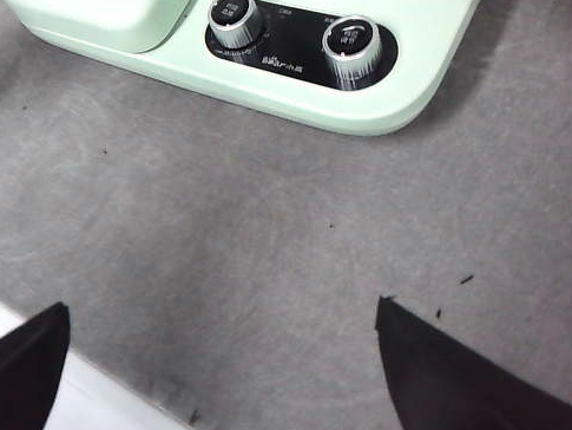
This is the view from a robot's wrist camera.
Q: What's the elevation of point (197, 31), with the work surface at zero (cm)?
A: 5.6 centimetres.
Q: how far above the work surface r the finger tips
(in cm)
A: 21.8 centimetres.
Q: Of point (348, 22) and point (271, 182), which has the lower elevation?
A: Point (271, 182).
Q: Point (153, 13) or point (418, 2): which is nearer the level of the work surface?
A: Point (418, 2).
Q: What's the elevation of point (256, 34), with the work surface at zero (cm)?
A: 5.9 centimetres.
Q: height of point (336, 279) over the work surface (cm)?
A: 0.0 centimetres.
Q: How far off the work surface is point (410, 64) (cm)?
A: 5.5 centimetres.
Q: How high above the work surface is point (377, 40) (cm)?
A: 7.0 centimetres.
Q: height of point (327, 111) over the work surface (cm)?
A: 5.2 centimetres.
